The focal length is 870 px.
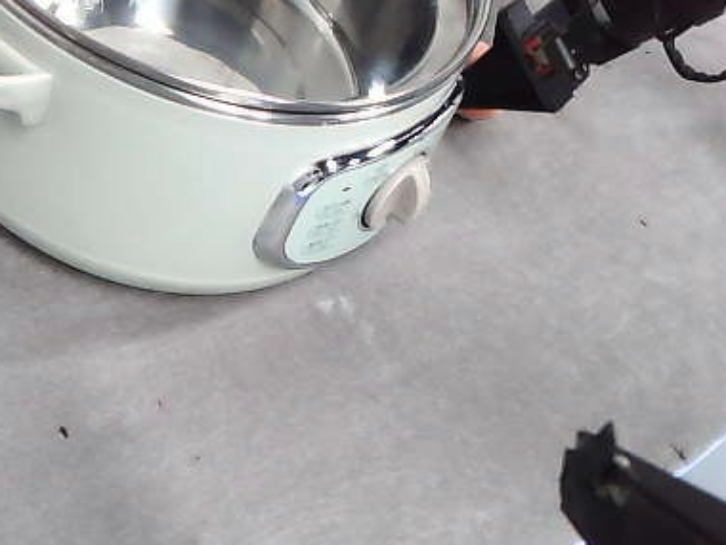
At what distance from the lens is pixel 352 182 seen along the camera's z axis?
1.155ft

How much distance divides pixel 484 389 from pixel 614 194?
199mm

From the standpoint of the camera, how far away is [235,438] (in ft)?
1.240

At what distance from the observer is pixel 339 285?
1.474ft

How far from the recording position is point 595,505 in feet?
0.413

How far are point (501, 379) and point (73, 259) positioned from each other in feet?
0.741

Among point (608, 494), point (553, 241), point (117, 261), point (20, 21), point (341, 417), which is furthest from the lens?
point (553, 241)

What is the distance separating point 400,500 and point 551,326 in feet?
0.496

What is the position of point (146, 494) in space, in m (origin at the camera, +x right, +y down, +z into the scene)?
(-0.089, 0.091, 0.348)

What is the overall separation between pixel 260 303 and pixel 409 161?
0.106m

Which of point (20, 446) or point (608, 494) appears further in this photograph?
point (20, 446)

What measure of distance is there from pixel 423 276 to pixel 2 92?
25.6cm

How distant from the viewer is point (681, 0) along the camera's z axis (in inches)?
17.50

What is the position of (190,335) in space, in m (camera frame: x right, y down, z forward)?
(-0.080, 0.029, 0.398)

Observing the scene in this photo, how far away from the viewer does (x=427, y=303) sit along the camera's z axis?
0.467 metres

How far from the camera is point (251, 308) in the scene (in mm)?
420

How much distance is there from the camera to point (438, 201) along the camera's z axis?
1.690ft

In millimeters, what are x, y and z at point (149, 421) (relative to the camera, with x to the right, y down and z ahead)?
(-92, 64, 366)

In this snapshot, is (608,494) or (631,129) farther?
(631,129)

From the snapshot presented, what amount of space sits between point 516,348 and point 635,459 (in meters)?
0.355

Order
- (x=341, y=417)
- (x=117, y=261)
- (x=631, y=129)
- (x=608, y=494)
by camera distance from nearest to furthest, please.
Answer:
(x=608, y=494)
(x=117, y=261)
(x=341, y=417)
(x=631, y=129)

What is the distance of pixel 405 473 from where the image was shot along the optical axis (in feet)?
1.324

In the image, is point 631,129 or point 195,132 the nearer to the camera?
point 195,132
